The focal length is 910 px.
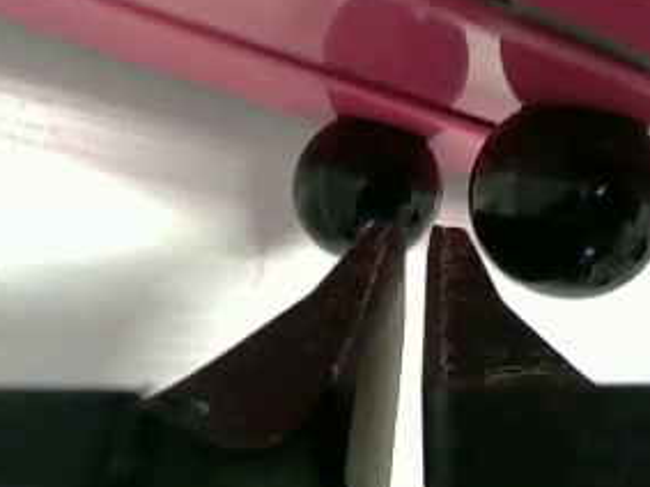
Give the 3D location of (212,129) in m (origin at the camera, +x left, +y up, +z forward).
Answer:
(0.025, 0.026, 0.205)

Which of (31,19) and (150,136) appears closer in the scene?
(31,19)

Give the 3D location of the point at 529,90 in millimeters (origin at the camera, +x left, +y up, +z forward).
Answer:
(-27, 20, 116)

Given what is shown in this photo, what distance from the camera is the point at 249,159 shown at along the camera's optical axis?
0.691 feet

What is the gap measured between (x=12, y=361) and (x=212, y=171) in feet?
0.183

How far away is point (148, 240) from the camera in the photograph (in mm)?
203

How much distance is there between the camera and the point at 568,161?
0.115m

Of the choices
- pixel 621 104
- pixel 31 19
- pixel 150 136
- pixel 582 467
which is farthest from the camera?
pixel 150 136

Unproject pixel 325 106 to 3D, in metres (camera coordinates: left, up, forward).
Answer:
(0.000, 0.024, 0.161)

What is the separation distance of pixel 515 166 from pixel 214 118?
0.101 meters

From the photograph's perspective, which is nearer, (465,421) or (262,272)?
(465,421)

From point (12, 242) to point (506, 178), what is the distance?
0.369ft

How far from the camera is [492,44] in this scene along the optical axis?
100 millimetres

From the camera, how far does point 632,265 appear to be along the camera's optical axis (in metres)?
0.121

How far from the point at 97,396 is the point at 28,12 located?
12.6 cm

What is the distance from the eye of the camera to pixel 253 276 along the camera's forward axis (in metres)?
0.215

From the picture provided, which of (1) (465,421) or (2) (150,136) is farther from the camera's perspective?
(2) (150,136)

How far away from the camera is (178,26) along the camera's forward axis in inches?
5.06

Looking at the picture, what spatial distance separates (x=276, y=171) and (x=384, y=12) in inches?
4.68

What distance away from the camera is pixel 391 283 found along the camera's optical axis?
0.378 feet

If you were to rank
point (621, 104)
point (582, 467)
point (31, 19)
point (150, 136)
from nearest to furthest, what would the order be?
point (582, 467) → point (621, 104) → point (31, 19) → point (150, 136)

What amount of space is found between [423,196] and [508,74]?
0.162 feet

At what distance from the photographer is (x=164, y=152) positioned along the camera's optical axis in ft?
0.662
